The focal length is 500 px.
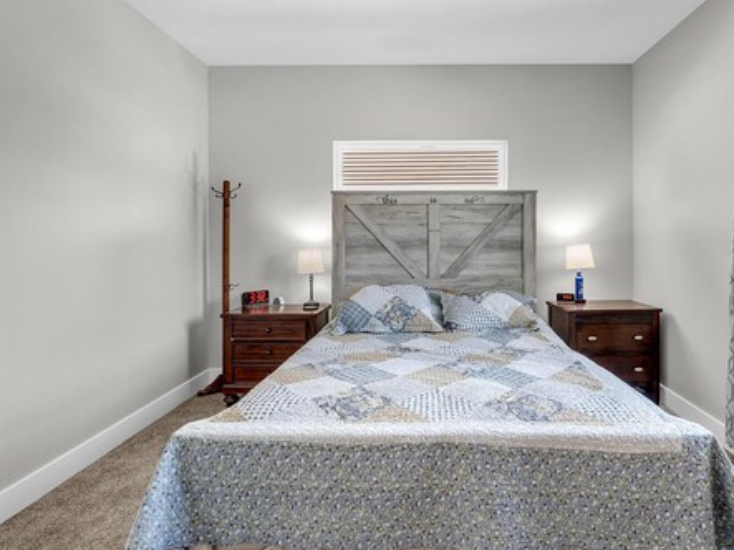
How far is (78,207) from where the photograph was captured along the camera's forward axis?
2.98 m

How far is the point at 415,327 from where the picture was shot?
10.6ft

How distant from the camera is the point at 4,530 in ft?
8.05

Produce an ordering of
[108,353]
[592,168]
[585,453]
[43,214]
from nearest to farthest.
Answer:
[585,453], [43,214], [108,353], [592,168]

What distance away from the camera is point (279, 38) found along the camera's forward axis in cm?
370

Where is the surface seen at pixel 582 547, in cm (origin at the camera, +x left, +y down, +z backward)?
(-64, 81, -143)

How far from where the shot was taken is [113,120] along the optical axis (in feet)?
10.7

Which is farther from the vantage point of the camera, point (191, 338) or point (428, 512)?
point (191, 338)

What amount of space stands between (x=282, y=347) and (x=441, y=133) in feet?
7.04

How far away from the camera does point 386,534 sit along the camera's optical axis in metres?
1.53

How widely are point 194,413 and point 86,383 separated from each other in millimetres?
940

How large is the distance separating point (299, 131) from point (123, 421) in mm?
2501

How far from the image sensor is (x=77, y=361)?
2.99m

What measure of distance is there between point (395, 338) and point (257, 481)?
155 cm

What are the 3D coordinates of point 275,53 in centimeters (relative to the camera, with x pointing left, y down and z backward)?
(70, -176, -401)

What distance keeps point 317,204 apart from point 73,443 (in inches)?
91.4

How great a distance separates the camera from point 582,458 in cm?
145

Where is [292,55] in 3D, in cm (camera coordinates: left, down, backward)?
(58, -176, -402)

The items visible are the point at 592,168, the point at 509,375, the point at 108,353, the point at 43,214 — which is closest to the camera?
the point at 509,375

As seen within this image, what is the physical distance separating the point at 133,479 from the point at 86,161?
1.79 metres

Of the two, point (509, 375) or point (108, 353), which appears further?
point (108, 353)

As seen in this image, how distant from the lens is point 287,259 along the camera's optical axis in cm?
435

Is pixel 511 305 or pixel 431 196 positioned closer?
pixel 511 305
